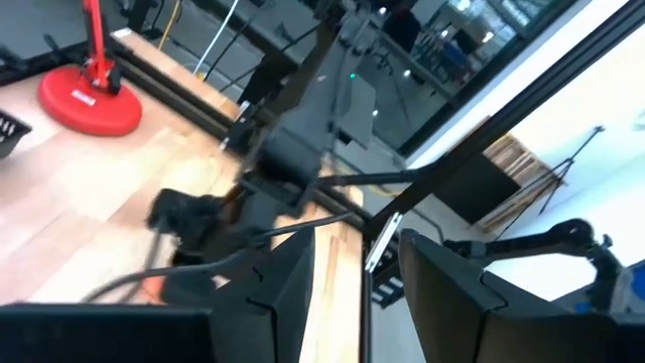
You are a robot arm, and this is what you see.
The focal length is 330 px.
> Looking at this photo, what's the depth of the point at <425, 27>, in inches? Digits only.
135.0
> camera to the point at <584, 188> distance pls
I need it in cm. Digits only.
351.4
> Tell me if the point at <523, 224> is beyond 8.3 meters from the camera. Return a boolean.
false
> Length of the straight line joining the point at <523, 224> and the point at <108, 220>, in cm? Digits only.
426.0
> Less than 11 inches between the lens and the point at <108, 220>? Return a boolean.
false
